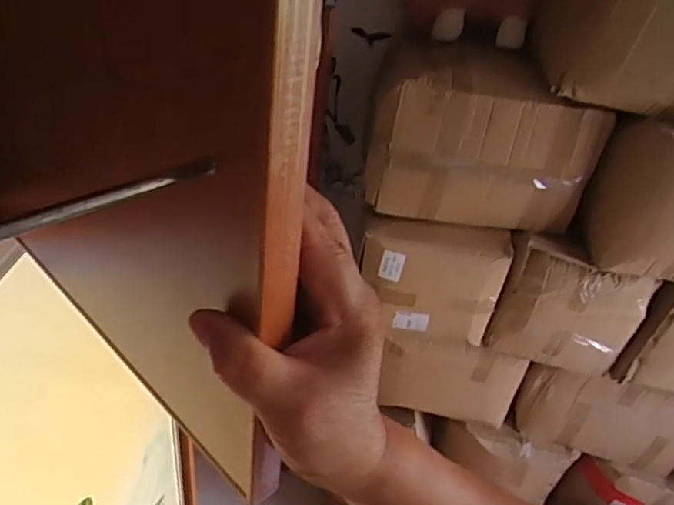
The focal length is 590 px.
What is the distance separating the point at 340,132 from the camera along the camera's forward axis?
77.81 inches

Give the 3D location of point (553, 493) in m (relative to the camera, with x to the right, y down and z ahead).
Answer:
(0.761, 0.848, 2.071)

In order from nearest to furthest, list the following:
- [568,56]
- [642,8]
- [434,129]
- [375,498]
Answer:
[375,498]
[642,8]
[568,56]
[434,129]

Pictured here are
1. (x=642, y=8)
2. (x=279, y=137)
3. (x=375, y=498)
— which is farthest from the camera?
(x=642, y=8)

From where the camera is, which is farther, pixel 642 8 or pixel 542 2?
pixel 542 2

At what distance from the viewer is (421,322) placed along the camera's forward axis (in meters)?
1.702

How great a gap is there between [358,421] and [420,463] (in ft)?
0.235

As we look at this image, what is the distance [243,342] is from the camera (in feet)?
0.773

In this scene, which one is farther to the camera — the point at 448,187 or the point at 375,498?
the point at 448,187

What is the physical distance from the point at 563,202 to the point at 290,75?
1488 millimetres

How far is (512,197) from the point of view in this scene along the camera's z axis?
1.521 metres

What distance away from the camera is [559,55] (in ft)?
4.379

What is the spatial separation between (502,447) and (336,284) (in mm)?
1960

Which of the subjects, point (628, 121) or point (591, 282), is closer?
point (628, 121)

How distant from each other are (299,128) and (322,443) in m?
0.136

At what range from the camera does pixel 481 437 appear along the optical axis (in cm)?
199.0

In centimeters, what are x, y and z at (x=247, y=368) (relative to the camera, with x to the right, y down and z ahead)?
(-3.6, 4.6, 23.4)

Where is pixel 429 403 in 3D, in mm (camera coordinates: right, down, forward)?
(312, 509, 1982)

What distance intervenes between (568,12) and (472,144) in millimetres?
354

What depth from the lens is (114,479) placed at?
2.953 ft

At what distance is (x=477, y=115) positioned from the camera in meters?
1.421

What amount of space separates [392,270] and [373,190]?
0.222m

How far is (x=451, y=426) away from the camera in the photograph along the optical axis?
202.5 cm
